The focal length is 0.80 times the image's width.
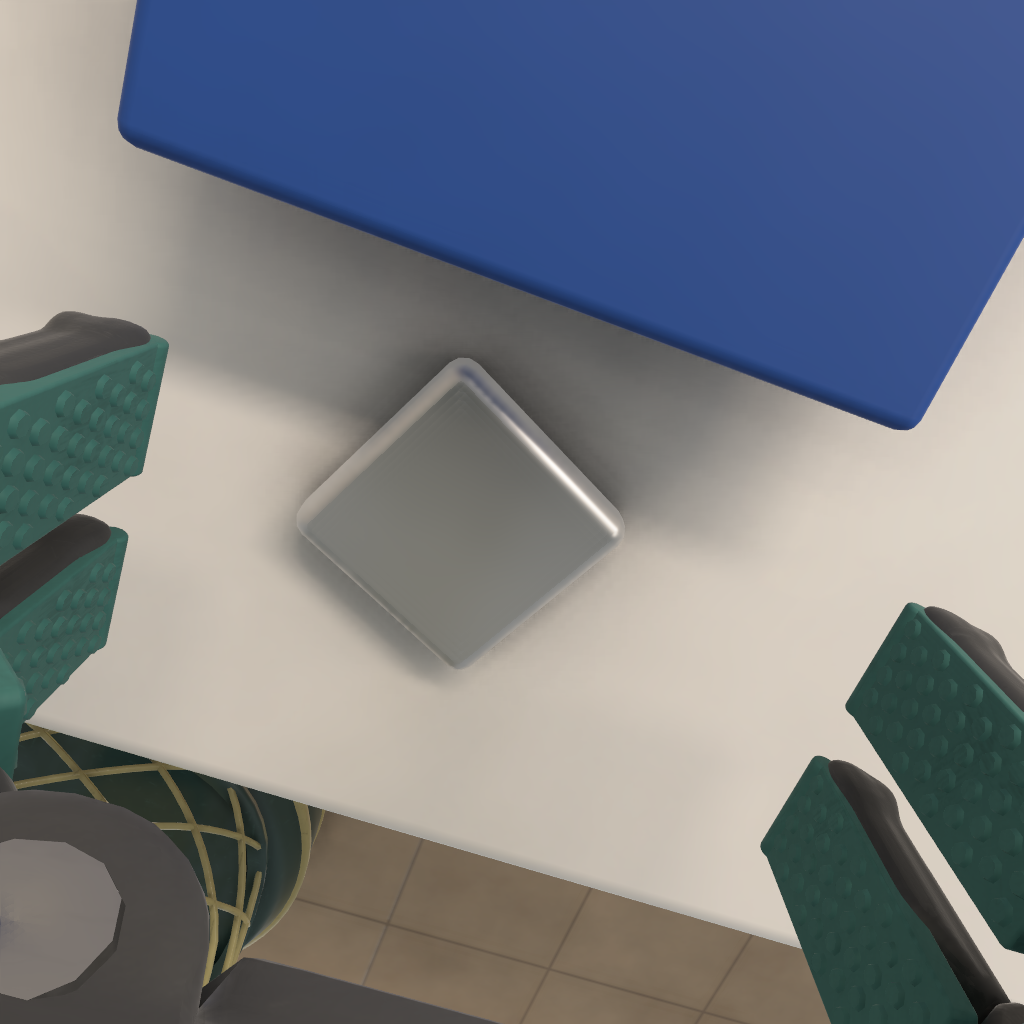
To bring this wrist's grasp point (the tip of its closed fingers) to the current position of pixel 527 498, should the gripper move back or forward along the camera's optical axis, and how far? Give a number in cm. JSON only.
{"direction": "forward", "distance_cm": 3.6}

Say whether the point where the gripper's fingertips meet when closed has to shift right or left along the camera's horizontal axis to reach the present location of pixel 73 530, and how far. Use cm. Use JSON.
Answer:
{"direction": "left", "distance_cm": 5.9}

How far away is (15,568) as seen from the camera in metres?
0.105

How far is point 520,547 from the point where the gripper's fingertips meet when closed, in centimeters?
4.1

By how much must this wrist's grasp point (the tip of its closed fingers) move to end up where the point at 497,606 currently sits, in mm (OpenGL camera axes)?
(-1, -3, -45)

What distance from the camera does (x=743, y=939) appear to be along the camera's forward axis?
4.768 feet

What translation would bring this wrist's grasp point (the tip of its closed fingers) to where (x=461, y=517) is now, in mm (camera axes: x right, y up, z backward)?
(-8, 16, -37)

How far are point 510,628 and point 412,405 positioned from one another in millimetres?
51

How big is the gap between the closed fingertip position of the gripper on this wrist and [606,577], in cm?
6.0

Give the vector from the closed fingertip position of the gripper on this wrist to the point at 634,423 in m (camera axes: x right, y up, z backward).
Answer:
(0.027, 0.035, -0.042)

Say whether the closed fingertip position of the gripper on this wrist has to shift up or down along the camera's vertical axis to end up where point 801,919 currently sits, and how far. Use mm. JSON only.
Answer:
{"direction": "down", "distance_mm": 44}

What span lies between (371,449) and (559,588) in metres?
0.047

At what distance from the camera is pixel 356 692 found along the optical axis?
19.5 cm

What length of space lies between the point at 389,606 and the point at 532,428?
48 millimetres

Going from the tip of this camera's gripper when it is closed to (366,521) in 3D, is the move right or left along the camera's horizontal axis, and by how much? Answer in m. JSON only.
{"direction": "left", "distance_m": 0.027}

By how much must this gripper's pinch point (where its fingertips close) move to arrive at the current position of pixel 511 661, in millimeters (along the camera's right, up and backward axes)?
(2, -18, -63)

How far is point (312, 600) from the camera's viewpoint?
18.6 centimetres

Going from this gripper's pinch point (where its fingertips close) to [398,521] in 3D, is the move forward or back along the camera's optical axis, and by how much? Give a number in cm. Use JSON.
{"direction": "forward", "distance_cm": 3.8}

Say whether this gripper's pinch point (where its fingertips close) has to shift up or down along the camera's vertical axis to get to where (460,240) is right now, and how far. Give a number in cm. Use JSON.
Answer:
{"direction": "up", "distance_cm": 5.7}

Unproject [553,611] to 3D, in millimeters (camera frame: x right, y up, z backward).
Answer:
(9, -22, -186)
